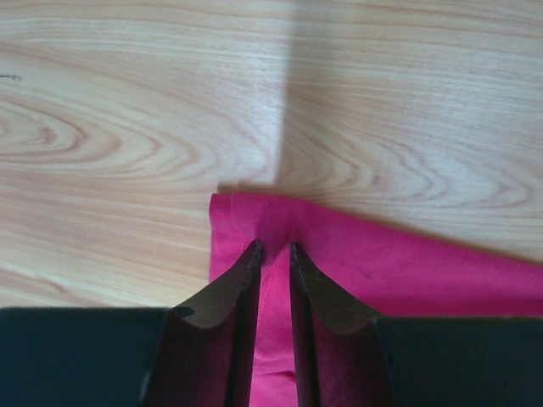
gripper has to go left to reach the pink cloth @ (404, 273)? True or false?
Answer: false
